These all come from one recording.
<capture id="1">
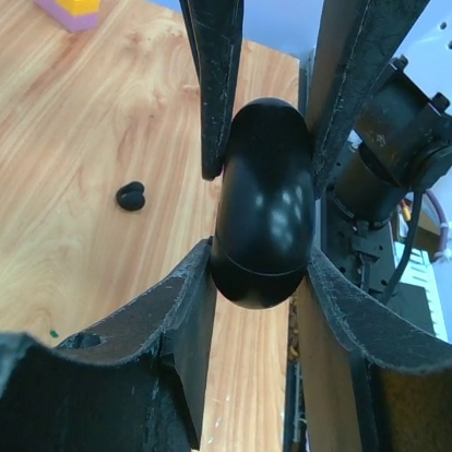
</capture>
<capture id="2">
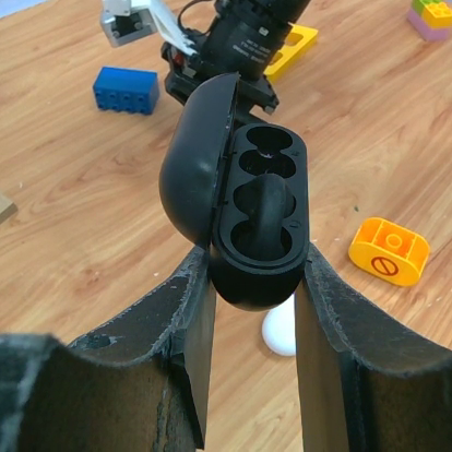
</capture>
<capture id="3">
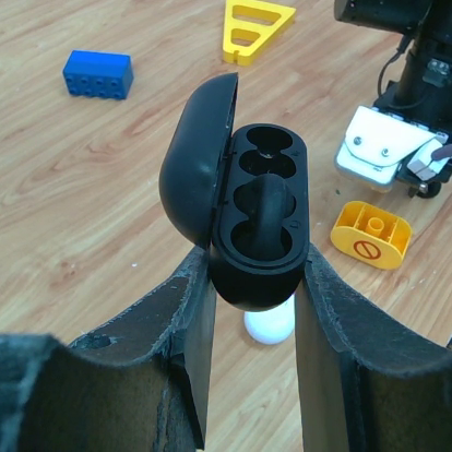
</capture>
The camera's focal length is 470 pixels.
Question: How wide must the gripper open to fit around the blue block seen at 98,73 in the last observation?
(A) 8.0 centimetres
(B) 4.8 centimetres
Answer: (B) 4.8 centimetres

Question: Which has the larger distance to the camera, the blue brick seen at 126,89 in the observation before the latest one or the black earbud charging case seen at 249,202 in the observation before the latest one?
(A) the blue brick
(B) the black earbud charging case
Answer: (A) the blue brick

